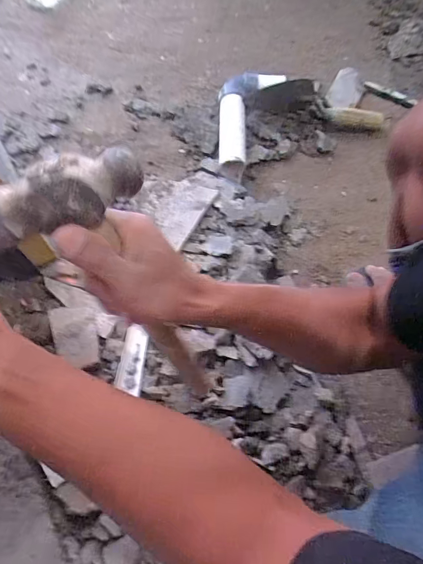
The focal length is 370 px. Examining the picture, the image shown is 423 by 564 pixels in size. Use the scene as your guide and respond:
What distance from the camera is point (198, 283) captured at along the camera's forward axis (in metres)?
0.29

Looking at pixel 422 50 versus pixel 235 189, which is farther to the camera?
pixel 422 50

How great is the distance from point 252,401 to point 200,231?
281 millimetres

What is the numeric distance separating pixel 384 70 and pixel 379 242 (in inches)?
16.37

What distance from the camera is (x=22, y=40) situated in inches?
31.02

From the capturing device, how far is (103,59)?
78.8 cm

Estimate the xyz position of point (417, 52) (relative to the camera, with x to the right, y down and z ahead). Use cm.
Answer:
(45.4, -50.6, 81.6)

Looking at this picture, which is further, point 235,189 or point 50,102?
point 50,102

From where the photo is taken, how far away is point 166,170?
0.70 m

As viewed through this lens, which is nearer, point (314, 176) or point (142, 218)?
point (142, 218)

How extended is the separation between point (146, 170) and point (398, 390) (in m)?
0.58

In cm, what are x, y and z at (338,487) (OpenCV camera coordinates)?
(18.3, 29.8, 53.6)

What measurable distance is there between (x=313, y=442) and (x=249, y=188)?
439mm

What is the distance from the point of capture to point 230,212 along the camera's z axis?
0.62m

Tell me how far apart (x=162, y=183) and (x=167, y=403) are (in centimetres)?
38.5

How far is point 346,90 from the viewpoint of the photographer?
2.542 ft

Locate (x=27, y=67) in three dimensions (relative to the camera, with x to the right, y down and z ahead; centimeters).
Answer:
(-38.3, -44.7, 77.0)

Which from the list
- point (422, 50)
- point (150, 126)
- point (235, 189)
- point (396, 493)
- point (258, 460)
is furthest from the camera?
point (422, 50)

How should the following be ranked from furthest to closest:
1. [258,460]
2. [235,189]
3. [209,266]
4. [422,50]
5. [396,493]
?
[422,50] → [235,189] → [209,266] → [258,460] → [396,493]

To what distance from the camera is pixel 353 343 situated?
363mm

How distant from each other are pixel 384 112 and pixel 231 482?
0.79 meters

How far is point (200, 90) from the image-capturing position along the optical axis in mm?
765

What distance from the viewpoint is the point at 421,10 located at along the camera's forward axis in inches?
33.89
